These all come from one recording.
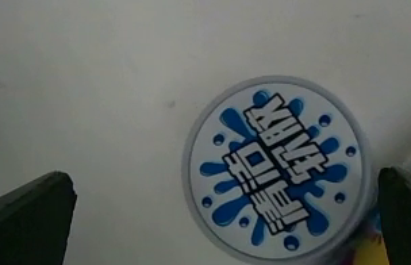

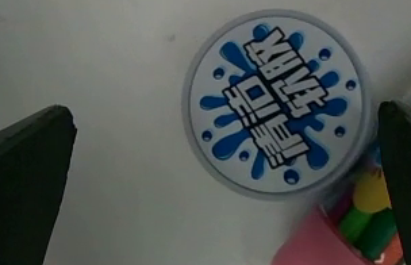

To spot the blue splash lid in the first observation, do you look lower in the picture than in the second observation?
Yes
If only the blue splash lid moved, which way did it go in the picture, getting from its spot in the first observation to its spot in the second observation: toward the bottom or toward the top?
Toward the top
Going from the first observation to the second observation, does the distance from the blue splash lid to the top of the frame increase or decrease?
Decrease
